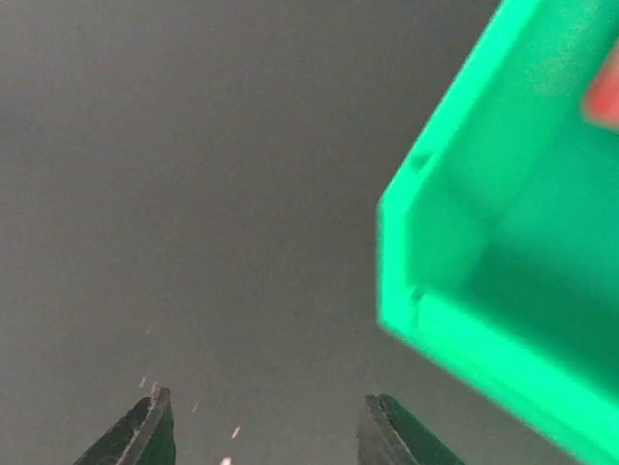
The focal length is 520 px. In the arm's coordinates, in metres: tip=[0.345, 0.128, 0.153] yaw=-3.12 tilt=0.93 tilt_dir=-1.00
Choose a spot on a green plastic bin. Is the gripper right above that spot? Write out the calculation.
Green plastic bin: pixel (529, 258)
Spot straight below the gripper: (471, 411)
Error right in the picture ≈ 0.029 m
Error up in the picture ≈ 0.059 m
Picture right, in the arm's axes = (cos(yaw), sin(yaw)) = (cos(-3.12), sin(-3.12)) = (-1.000, -0.022)
Picture up, in the arm's axes = (-sin(yaw), cos(yaw)) = (0.022, -1.000)
Move = error right · picture right + error up · picture up = 0.029 · (-1.000, -0.022) + 0.059 · (0.022, -1.000) = (-0.028, -0.060) m
Target = tip + move = (0.345, 0.128) + (-0.028, -0.060) = (0.317, 0.068) m
Distance to move = √((-0.028)² + (-0.060)²) = 0.066 m
Lined up (within 0.02 m)? 0.066 ≥ 0.02, so no
